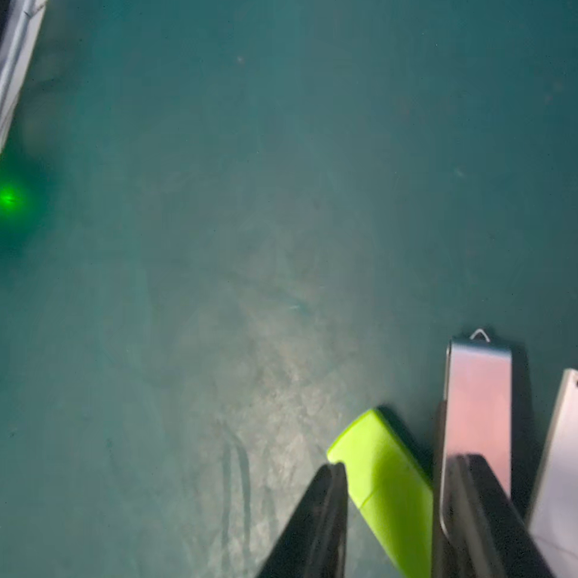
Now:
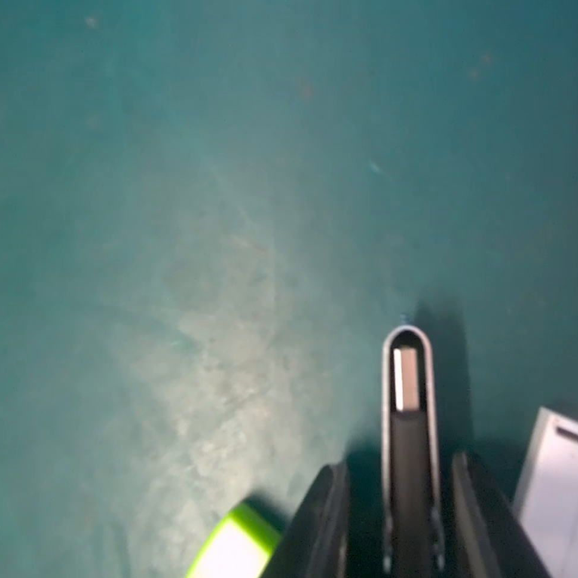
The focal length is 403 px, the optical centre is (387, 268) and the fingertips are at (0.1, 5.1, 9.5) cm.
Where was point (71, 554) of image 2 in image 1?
[205, 469]
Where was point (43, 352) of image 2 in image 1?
[193, 308]
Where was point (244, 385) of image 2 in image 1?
[347, 344]
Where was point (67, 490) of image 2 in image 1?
[205, 417]
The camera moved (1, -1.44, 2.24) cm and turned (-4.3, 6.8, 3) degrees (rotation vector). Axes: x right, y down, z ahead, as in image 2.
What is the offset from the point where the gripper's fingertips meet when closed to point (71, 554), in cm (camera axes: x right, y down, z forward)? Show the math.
In image 1: (205, 469)
Lens distortion: small
Without the rotation = (205, 469) rotated by (4.3, -6.8, -3) degrees = (162, 454)
Disparity in y = 454 - 554 = -100 px
Pixels from centre = 454 - 268 = 186 px
Depth = (focal length * move down - pixels from centre * move ahead) / disparity = (403 * (-1.44) - 186 * 2.24) / (-100) = (-580.32 - 416.64) / (-100) = -996.96 / (-100) = 10.0 cm
Right of the camera: about -7.9 cm
Down from the camera: about 6.7 cm
From the fingertips = (right, down, depth) - fingertips = (-7.9, 6.7, 10.0) - (0.1, 5.1, 9.5) = (-8.0, 1.6, 0.5) cm
Is that point where the fingertips would close? no
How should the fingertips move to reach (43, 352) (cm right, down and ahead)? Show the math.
In image 1: (193, 308)
Lens distortion: small
Without the rotation = (193, 308) rotated by (4.3, -6.8, -3) degrees = (133, 291)
Disparity in x = 133 - 43 = 90 px
Pixels from centre = 133 - 387 = -254 px
Depth = (focal length * move right - pixels from centre * move ahead) / disparity = (403 * 1 - (-254) * 2.24) / 90 = (403 - (-568.96)) / 90 = 971.96 / 90 = 10.8 cm
Right of the camera: about -9.3 cm
Down from the camera: about 2.1 cm
From the fingertips = (right, down, depth) - fingertips = (-9.3, 2.1, 10.8) - (0.1, 5.1, 9.5) = (-9.4, -3.0, 1.3) cm
Is that point where the fingertips would close? no
